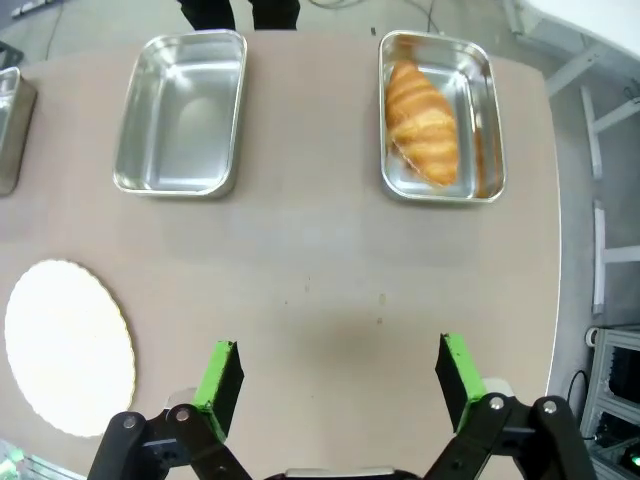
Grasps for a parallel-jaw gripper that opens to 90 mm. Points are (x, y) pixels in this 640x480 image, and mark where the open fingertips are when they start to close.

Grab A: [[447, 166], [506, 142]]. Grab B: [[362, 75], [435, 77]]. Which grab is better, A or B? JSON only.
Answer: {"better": "B", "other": "off_balance"}

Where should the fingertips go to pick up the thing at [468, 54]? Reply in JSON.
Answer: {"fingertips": [[397, 165], [461, 138]]}

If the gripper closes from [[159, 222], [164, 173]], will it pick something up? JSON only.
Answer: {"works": true}

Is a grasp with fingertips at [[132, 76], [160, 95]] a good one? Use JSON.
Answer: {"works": true}

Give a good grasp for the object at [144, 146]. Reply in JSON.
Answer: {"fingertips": [[121, 111], [164, 97]]}

